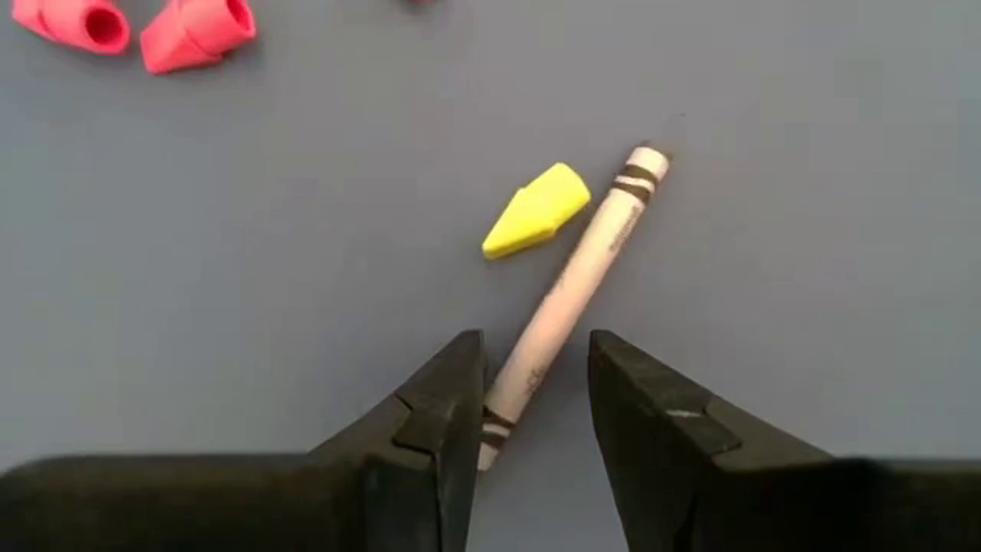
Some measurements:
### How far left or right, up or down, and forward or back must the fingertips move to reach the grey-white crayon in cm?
You'd move 0.8 centimetres to the right, 1.6 centimetres up and 0.4 centimetres forward.

